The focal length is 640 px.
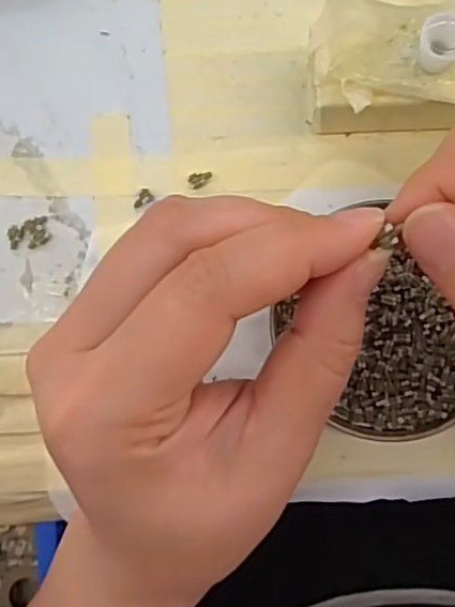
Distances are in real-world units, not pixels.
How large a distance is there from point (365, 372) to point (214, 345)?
0.316ft

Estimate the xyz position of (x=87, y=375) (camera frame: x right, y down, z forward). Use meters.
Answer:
(-0.030, 0.015, 0.142)

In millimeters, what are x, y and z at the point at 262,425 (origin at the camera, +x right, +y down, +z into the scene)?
(9, 29, 159)

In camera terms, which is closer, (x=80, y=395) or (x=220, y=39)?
(x=80, y=395)

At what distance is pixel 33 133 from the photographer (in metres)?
0.246

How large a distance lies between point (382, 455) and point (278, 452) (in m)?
0.083

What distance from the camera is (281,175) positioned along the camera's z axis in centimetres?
23.2

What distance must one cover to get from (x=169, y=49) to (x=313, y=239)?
0.445 ft

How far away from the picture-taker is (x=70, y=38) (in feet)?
0.800

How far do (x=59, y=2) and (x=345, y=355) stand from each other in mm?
187

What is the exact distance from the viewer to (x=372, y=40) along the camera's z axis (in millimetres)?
194

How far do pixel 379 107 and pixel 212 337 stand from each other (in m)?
0.106

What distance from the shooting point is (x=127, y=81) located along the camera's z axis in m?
0.240

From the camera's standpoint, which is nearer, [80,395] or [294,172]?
[80,395]

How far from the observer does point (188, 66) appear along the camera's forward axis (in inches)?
9.33

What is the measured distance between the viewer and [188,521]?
0.159 meters

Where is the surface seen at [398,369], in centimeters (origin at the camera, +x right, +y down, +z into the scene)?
(5.9, 2.2, 21.9)

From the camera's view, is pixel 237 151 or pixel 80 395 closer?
pixel 80 395

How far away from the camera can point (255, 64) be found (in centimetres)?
23.3

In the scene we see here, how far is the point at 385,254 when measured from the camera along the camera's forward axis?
149 millimetres

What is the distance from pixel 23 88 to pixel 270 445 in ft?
0.569
